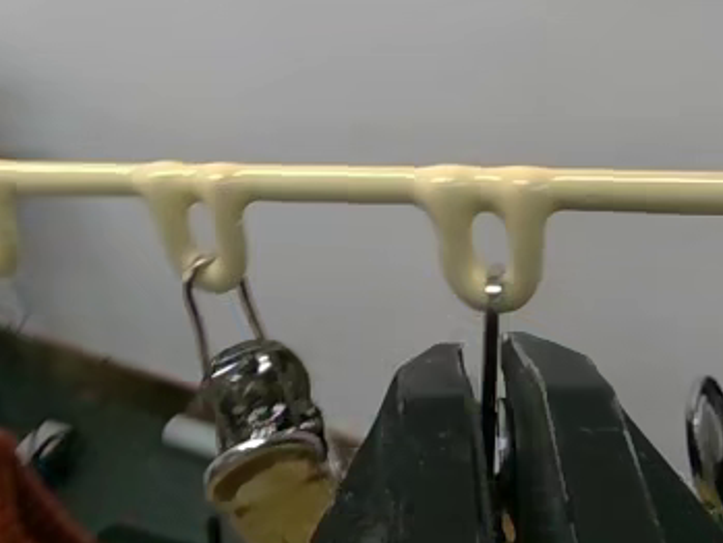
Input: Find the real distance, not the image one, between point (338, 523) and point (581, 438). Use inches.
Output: 1 inch
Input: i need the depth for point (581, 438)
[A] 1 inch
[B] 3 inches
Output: [B]
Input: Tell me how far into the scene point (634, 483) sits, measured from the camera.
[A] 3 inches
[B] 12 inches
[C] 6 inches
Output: [A]
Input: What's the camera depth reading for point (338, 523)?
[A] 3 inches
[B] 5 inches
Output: [A]
